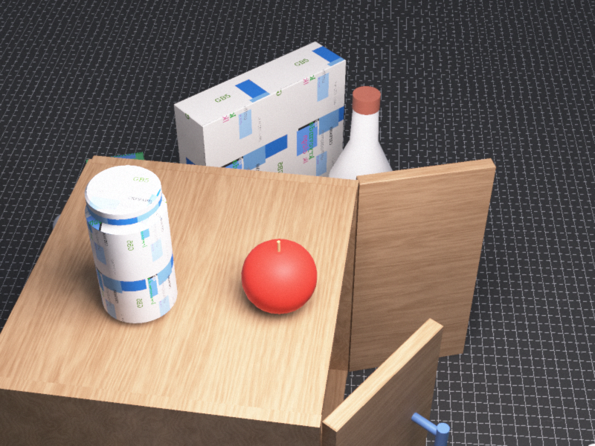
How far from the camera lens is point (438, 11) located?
174.9 centimetres

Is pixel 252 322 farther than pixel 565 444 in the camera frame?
No

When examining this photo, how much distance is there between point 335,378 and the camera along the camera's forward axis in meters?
1.097

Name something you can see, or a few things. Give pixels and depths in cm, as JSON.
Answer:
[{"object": "jar", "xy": [131, 243], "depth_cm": 72.1}]

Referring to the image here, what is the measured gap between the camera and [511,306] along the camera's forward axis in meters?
1.196

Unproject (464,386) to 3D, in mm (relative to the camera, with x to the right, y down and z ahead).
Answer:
(194, 191, 1102)

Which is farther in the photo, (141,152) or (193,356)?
(141,152)

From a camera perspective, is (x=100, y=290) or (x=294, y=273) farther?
(x=100, y=290)

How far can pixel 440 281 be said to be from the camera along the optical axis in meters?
1.041

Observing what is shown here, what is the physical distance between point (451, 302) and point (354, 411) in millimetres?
375

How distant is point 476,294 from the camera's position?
1212 millimetres

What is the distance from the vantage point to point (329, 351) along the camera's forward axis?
0.766 m

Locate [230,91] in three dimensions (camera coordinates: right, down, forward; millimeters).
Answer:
(-75, -147, 1055)

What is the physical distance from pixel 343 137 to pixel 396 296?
47.0 cm

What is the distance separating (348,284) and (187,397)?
0.319 m

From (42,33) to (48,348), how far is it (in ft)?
3.464

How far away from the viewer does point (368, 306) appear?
1045mm

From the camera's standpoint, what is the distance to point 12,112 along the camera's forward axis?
151.1 centimetres
